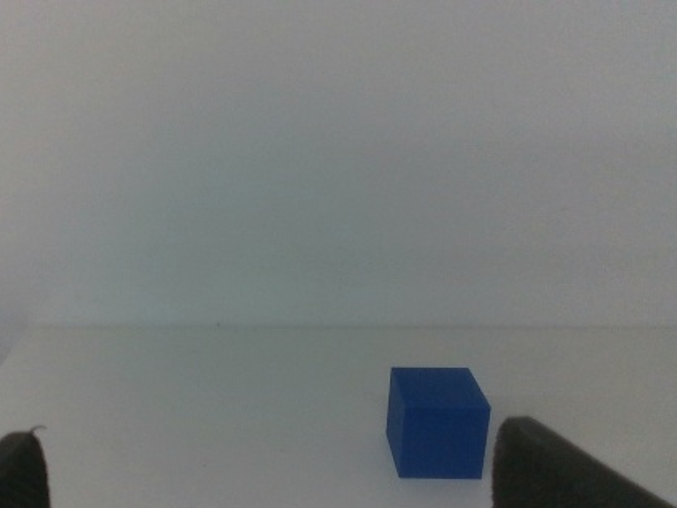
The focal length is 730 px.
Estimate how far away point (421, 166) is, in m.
0.602
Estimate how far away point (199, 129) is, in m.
0.591
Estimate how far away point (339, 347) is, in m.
0.614
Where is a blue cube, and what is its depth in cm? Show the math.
Location: (437, 413)
Opposite edges: (438, 368), (438, 478)
Apparent size = 478 − 368 = 110 px
Physical size ≈ 6.9 cm
Depth = focal length × physical size / apparent size = 730 × 6.9 / 110 = 45.8 cm
